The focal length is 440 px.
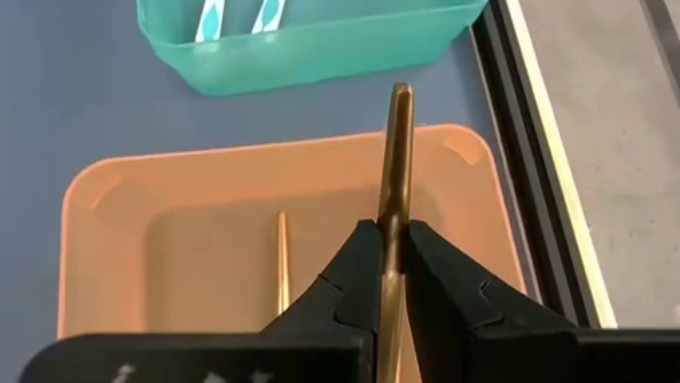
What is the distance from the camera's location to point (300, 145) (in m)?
0.19

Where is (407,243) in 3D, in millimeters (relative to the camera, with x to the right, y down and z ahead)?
(15, 11, 96)

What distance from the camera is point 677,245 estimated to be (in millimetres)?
1156

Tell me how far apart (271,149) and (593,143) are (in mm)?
1296

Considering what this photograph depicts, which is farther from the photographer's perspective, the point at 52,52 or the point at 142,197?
the point at 52,52

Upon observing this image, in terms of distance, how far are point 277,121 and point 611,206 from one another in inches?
47.64

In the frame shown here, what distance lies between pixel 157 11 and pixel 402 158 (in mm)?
196

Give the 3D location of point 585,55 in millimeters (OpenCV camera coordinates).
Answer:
(776, -429, 1316)

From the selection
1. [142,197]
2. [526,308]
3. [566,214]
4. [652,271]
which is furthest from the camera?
[652,271]

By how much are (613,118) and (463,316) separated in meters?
1.46

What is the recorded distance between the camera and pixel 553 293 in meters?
0.23

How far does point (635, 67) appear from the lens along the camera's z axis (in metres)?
1.32

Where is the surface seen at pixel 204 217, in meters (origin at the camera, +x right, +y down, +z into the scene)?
(-0.075, 0.014, 0.248)

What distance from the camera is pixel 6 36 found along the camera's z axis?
27.1cm

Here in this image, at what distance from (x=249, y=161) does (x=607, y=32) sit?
1.55 metres

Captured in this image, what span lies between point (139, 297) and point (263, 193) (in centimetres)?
8.4

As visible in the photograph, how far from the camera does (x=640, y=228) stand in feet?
3.82

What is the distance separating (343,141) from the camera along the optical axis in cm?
19.6

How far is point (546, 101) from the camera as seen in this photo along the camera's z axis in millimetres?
284

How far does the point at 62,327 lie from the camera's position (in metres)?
0.17

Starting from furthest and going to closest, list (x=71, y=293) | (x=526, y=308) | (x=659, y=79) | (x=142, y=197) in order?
(x=659, y=79) → (x=142, y=197) → (x=71, y=293) → (x=526, y=308)

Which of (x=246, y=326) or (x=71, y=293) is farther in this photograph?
(x=246, y=326)

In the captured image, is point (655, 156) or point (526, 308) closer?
point (526, 308)
